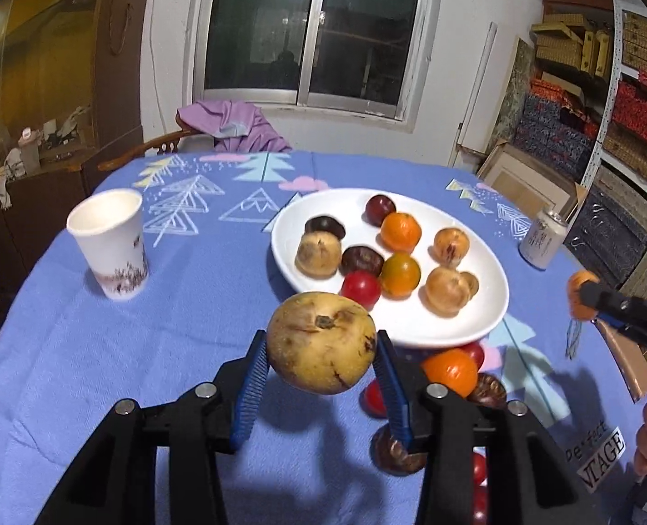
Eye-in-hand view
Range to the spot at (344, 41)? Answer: 1085 millimeters
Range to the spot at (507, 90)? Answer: 1120 millimeters
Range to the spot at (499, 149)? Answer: 1281 millimeters
